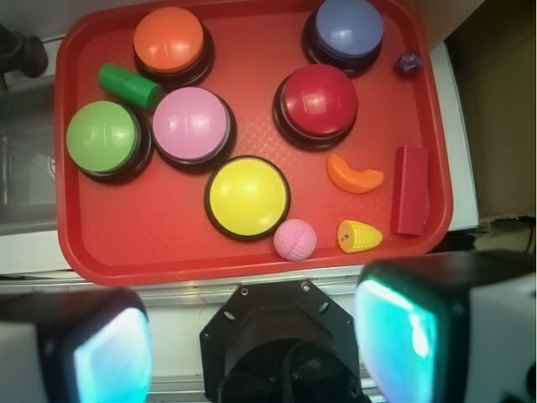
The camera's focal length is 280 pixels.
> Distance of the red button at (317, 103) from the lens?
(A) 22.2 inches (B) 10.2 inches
(B) 10.2 inches
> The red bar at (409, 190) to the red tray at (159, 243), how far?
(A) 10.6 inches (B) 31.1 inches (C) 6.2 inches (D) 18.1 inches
(A) 10.6 inches
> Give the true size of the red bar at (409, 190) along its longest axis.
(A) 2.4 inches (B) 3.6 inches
(B) 3.6 inches
